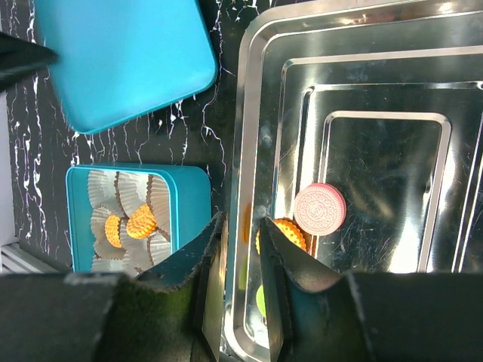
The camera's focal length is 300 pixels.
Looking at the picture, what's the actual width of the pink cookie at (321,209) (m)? I'd estimate 0.045 m.
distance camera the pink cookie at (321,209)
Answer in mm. Maybe 254 mm.
